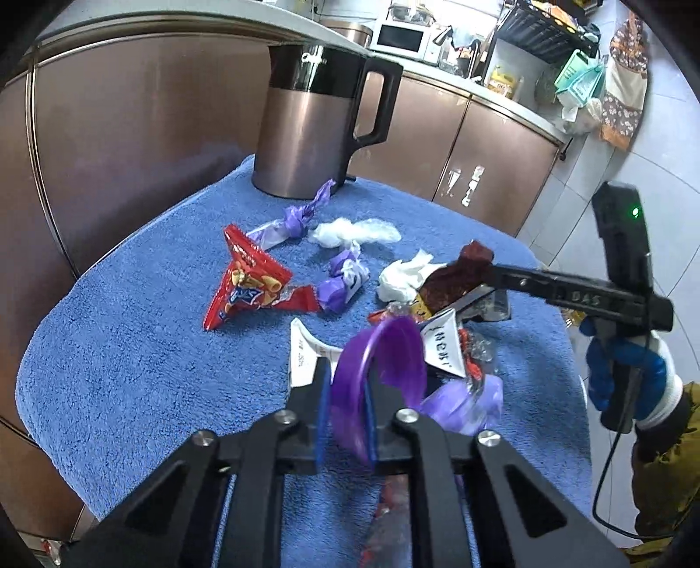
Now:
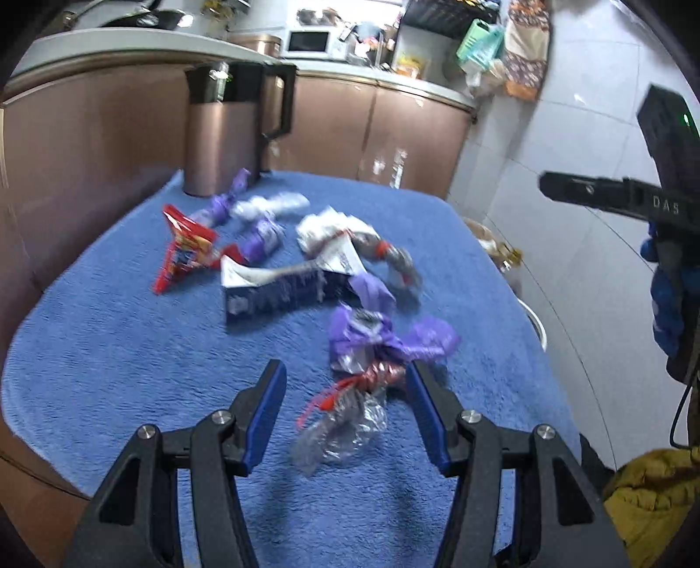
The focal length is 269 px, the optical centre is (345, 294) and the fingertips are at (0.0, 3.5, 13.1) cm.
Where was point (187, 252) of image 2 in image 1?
[250, 290]
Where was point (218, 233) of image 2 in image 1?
[291, 263]
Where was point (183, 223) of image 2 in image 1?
[249, 254]
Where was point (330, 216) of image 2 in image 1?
[420, 259]
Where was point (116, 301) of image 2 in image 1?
[154, 323]
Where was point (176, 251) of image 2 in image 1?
[236, 287]
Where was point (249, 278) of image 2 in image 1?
[323, 351]
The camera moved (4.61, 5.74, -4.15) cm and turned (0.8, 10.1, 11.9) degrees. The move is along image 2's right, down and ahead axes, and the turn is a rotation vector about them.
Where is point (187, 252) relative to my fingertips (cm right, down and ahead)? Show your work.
Match in image 1: (250, 290)
Lens distortion: too large to triangulate
Depth: about 21.9 cm
Right of the camera: about -14.9 cm
Down from the camera: about -4.0 cm
Offset = (right, down, depth) - fingertips = (-14.9, -4.0, 21.9) - (0.0, 3.5, 13.1) = (-14.9, -7.5, 8.8) cm
If I closed now, would that point be between the fingertips? no
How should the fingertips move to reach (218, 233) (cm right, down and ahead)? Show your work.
Match in image 1: (291, 263)
Lens distortion: too large to triangulate
Depth: about 31.0 cm
Right of the camera: about -16.2 cm
Down from the camera: about -7.9 cm
Offset = (right, down, depth) - fingertips = (-16.2, -7.9, 31.0) - (0.0, 3.5, 13.1) = (-16.2, -11.4, 17.9) cm
If I closed now, would that point be between the fingertips? no
